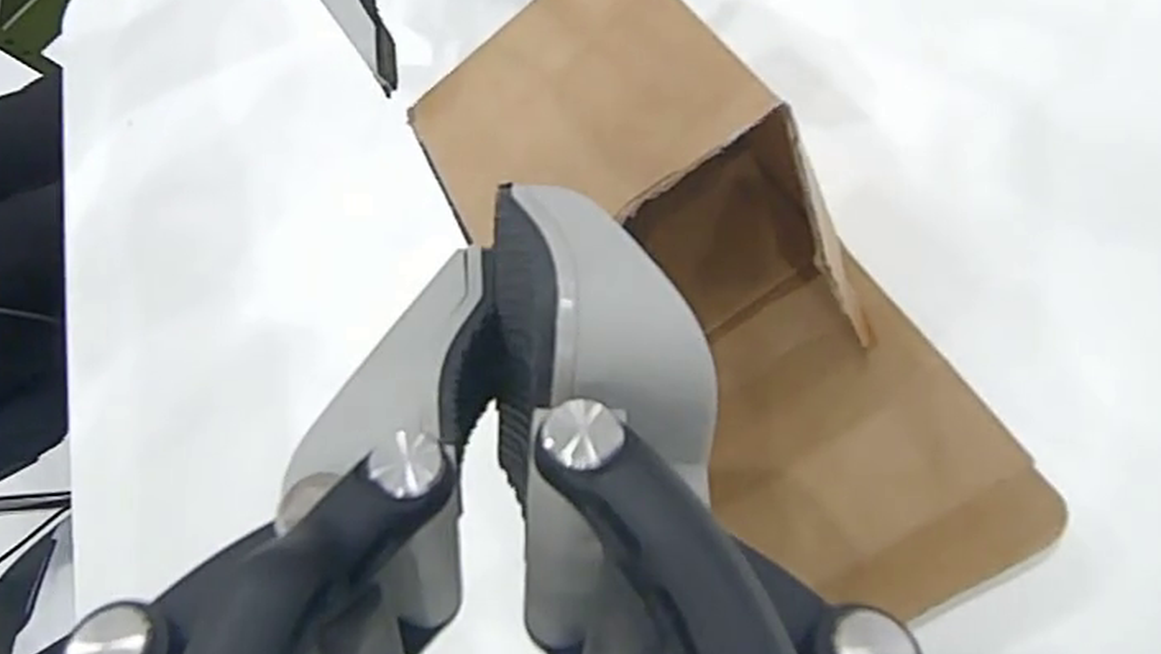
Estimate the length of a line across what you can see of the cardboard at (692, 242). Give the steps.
Actual span ≈ 19.7 cm
Edge pixels: (502, 28), (989, 577)
Span in pixels = √((989 - 502)² + (577 - 28)²) = 734 px
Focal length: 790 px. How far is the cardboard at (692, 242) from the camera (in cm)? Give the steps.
Distance from the camera = focal length × actual span / span in pixels = 790 × 19.7 / 734 = 21.2 cm
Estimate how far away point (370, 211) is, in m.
0.35
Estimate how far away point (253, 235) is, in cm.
39.1
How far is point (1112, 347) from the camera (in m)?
0.20
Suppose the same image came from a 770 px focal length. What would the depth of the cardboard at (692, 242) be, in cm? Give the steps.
Distance from the camera = focal length × actual span / span in pixels = 770 × 19.7 / 734 = 20.7 cm
